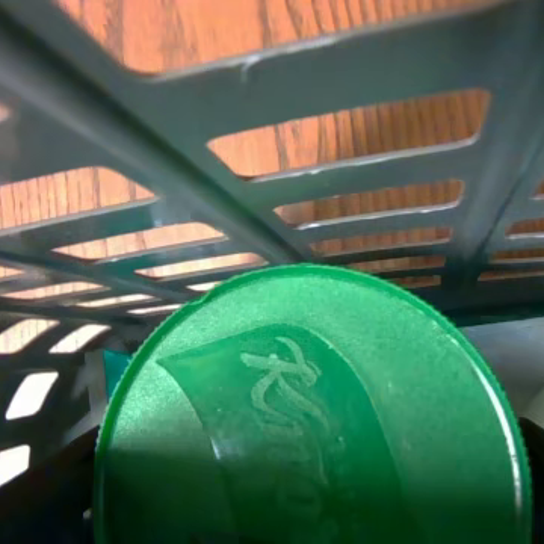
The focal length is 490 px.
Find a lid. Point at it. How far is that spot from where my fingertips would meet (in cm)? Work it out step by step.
Where the fingertips would meet: pixel (310, 446), depth ≈ 9.5 cm
Lid: pixel (309, 425), depth ≈ 7.5 cm
Ahead = object depth - fingertip depth = 7.5 - 9.5 = -2.0 cm
Right of the fingertips ≈ 0.0 cm
Down from the fingertips ≈ -1.0 cm
Straight-line distance = √(ahead² + right² + down²) = √((-2.0)² + 0.0² + (-1.0)²) = 2.2 cm
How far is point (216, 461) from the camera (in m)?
0.076
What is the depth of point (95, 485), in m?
0.078
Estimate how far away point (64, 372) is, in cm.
15.5
